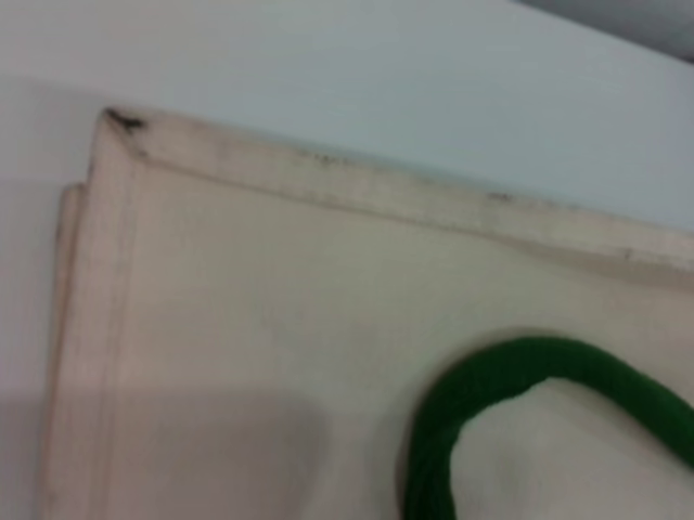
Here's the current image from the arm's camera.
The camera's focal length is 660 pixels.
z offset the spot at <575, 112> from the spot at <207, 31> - 0.085 m.
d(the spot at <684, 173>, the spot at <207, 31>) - 0.248 m.
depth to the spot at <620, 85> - 0.324 m.
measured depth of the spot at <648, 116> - 0.330 m.
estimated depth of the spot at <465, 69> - 0.272 m.
